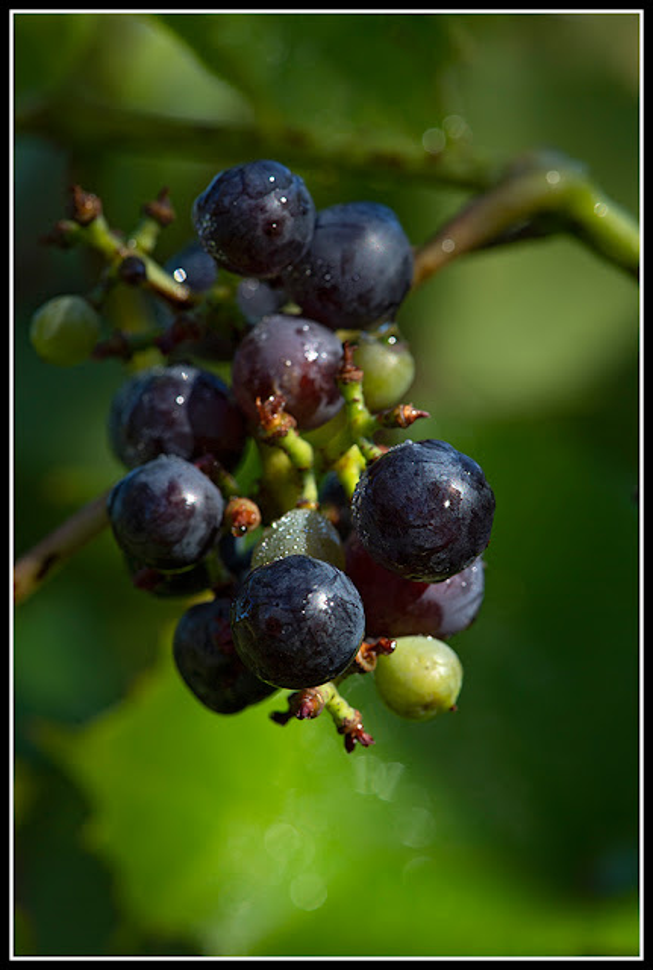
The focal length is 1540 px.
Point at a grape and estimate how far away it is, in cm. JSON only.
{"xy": [423, 510], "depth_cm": 15.3}
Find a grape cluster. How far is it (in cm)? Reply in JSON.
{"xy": [314, 459], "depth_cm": 17.7}
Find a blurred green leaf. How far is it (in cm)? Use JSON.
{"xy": [300, 838], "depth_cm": 23.0}
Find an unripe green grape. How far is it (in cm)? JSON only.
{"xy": [300, 538], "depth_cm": 16.2}
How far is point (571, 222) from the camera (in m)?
0.211
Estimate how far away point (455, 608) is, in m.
0.170
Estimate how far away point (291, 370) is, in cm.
17.0
